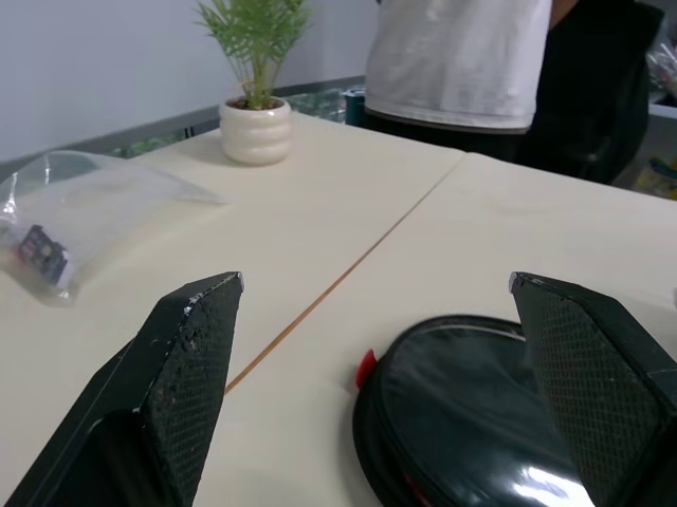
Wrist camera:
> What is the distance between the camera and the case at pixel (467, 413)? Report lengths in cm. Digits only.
24.6
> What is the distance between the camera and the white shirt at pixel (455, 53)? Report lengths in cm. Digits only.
82.3
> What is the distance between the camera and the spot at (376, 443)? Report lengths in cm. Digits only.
22.5
